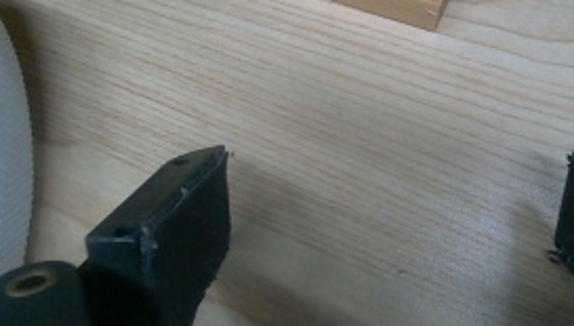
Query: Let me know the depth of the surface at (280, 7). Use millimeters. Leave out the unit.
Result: 140
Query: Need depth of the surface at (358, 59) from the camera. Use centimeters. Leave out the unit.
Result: 12.7
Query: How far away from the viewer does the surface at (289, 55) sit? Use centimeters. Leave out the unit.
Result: 13.1
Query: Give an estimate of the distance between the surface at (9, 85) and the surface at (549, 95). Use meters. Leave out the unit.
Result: 0.132
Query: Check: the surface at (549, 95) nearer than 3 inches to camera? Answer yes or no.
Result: no
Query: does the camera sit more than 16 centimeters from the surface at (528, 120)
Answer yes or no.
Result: no
